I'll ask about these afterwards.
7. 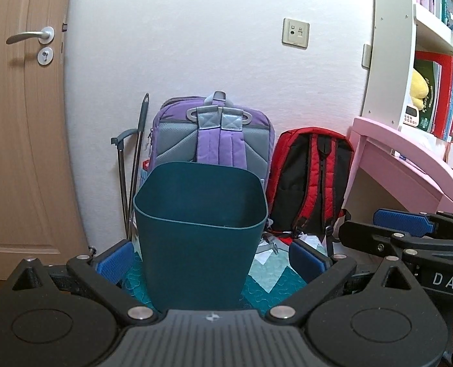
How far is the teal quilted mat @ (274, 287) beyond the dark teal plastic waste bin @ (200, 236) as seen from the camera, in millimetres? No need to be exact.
249

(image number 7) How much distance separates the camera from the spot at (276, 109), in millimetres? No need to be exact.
721

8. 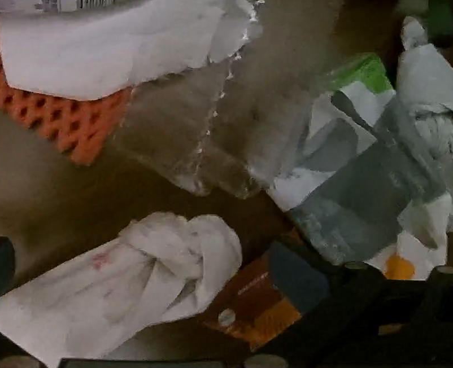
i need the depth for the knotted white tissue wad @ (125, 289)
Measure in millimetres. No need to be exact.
156

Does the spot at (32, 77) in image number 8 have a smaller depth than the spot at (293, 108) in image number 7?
yes

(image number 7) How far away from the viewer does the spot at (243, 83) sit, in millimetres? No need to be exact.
679

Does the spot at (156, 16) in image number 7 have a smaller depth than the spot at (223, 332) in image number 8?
no

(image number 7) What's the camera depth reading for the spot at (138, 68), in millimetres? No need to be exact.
630

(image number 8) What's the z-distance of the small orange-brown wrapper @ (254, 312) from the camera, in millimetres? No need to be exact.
179

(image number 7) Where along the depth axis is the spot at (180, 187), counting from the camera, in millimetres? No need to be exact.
551

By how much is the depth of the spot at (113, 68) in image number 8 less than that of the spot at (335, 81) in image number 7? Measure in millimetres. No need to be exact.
522

